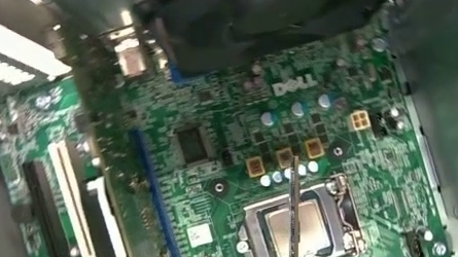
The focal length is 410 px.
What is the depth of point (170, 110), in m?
0.244
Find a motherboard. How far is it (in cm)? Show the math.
Position in the image: (148, 179)
Edges: (16, 219), (430, 182)
Size in the image = sqrt((430 - 16)**2 + (219 - 182)**2) = 416 px
Real size ~ 24.8 cm
Depth = focal length * real size / size in the image = 410 * 24.8 / 416 = 24.4 cm
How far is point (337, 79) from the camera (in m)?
0.250
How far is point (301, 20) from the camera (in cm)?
16.1
